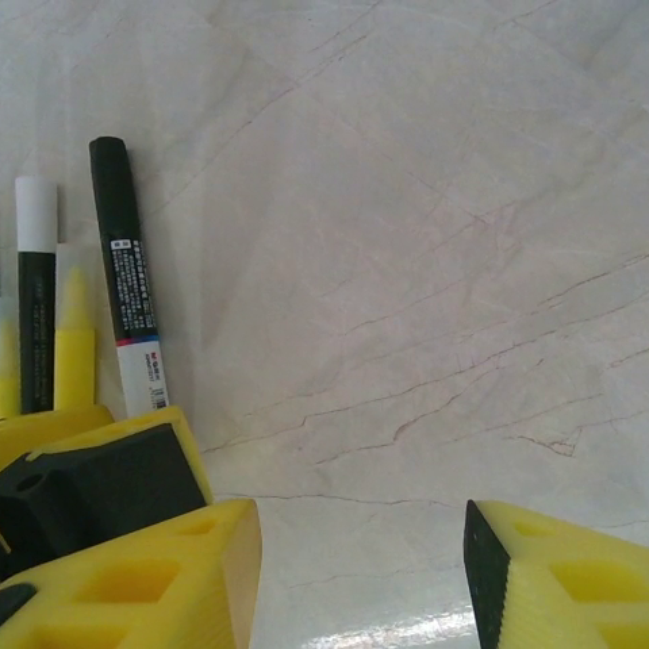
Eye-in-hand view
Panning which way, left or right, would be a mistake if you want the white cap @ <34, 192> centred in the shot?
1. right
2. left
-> 1
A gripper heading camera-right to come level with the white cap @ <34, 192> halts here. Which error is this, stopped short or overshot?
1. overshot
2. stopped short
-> 1
